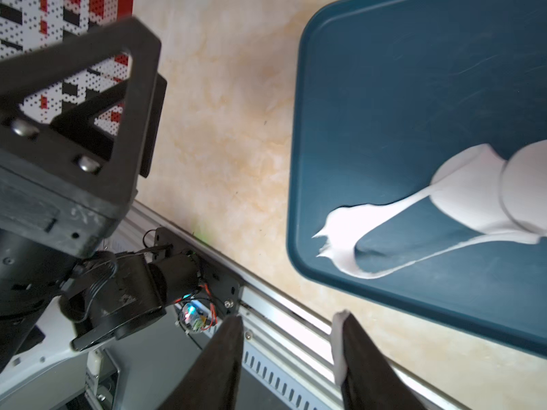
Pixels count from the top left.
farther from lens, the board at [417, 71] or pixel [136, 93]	the board at [417, 71]
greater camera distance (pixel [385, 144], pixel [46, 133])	pixel [385, 144]
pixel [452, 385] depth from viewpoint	7.9 inches
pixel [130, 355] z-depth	19.7 inches
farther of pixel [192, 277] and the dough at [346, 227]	pixel [192, 277]
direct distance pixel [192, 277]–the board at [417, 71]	13.8 inches
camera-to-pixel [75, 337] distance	10.2 inches
